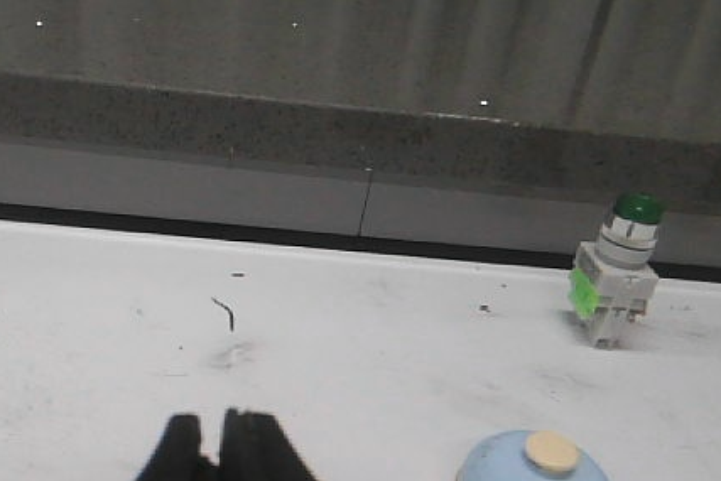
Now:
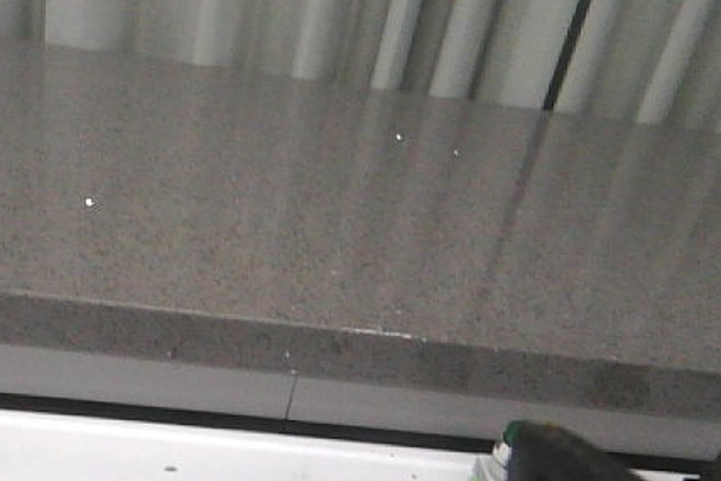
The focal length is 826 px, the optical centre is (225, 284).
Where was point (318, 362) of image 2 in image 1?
[397, 156]
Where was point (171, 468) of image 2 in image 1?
[238, 274]
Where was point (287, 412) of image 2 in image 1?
[360, 227]
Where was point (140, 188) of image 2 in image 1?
[191, 12]
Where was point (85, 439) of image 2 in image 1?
[144, 248]
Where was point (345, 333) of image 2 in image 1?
[428, 119]
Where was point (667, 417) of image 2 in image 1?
out of view
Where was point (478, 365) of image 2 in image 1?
[577, 155]
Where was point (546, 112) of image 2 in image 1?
out of view
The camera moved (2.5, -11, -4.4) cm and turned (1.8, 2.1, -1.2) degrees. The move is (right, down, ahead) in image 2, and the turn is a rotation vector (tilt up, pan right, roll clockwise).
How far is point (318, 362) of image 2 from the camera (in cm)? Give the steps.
Match in image 1: (397, 156)
Lens distortion: small
With the camera's turn undone = (397, 156) rotated by (-1.8, -2.1, 1.2) degrees = (367, 187)
Parallax in y = 187 − 362 = -175 px
Pixels from centre = 187 − 284 = -97 px
Depth = (focal length × move down − pixels from centre × move ahead) / parallax = (826 × (-11) − (-97) × (-4.4)) / (-175) = (-9086 − 426.8) / (-175) = -9512.8 / (-175) = 54.4 cm
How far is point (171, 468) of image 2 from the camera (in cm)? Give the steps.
Match in image 1: (238, 274)
Lens distortion: small
With the camera's turn undone = (238, 274) rotated by (-1.8, -2.1, 1.2) degrees = (208, 300)
Parallax in y = 300 − 468 = -168 px
Pixels from centre = 300 − 284 = 16 px
Depth = (focal length × move down − pixels from centre × move ahead) / parallax = (826 × (-11) − 16 × (-4.4)) / (-168) = (-9086 − (-70.4)) / (-168) = -9015.6 / (-168) = 53.7 cm
